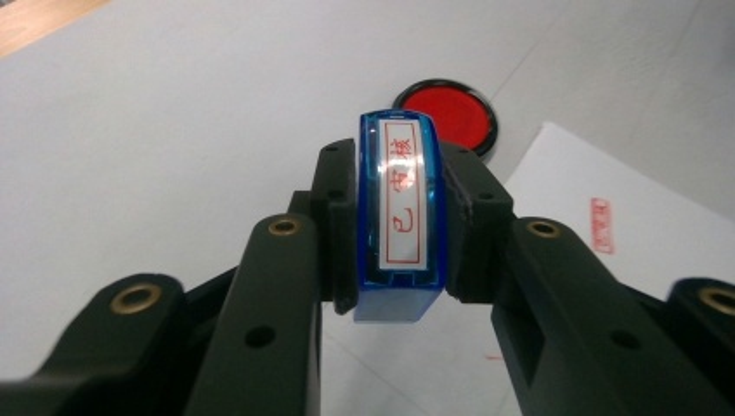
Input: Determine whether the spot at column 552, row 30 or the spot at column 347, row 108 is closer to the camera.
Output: spot at column 347, row 108
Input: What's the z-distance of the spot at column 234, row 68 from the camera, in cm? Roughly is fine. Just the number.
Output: 27
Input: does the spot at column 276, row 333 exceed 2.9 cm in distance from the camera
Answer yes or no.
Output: Yes
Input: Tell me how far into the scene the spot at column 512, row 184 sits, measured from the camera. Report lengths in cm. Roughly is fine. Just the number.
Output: 23
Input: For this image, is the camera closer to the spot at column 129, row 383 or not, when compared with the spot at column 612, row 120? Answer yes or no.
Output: Yes
